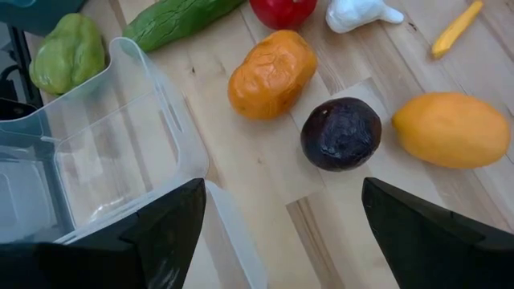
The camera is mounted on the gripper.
Q1. Which side of the dark purple fruit at (341, 132) do I put my fingers on to slide it closer to the gripper, left or right, in the camera view?
A1. Right.

Q2. Is the pixel column number of the dark purple fruit at (341, 132) lower than that of the image's centre column?
A2. No.

